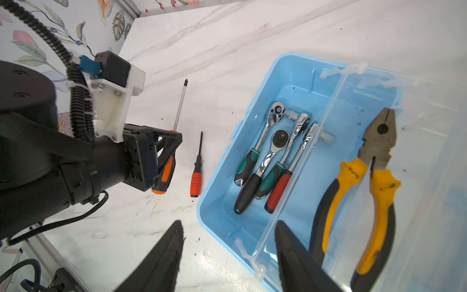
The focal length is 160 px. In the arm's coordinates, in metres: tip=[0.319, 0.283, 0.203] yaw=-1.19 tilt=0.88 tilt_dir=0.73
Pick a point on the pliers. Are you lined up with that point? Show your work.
Pliers: pixel (380, 136)
Where the gripper would land if it went straight down: (269, 212)
Gap right in the picture ~ 0.125 m
Gap up in the picture ~ 0.070 m
Picture right, in the arm's axes = (cos(yaw), sin(yaw)) = (cos(-1.19), sin(-1.19)) = (0.372, -0.928)
Picture up, in the arm's axes = (-sin(yaw), cos(yaw)) = (0.928, 0.372)
Move = gap right * picture right + gap up * picture up = 0.125 * (0.372, -0.928) + 0.070 * (0.928, 0.372) = (0.111, -0.090) m
New position = tip + move = (0.319, 0.283) + (0.111, -0.090) = (0.430, 0.193) m
Length of the move = sqrt(0.111**2 + (-0.090)**2) = 0.143 m
Lined up (within 0.02 m)? 0.143 >= 0.02, so no
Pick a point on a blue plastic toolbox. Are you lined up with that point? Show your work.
Blue plastic toolbox: pixel (329, 80)
Where the gripper would land if it went straight down: (269, 212)
Gap right in the picture ~ 0.107 m
Gap up in the picture ~ 0.168 m
Picture right, in the arm's axes = (cos(yaw), sin(yaw)) = (cos(-1.19), sin(-1.19)) = (0.372, -0.928)
Picture up, in the arm's axes = (-sin(yaw), cos(yaw)) = (0.928, 0.372)
Move = gap right * picture right + gap up * picture up = 0.107 * (0.372, -0.928) + 0.168 * (0.928, 0.372) = (0.196, -0.037) m
New position = tip + move = (0.319, 0.283) + (0.196, -0.037) = (0.515, 0.246) m
Length of the move = sqrt(0.196**2 + (-0.037)**2) = 0.199 m
Lined up (within 0.02 m)? 0.199 >= 0.02, so no
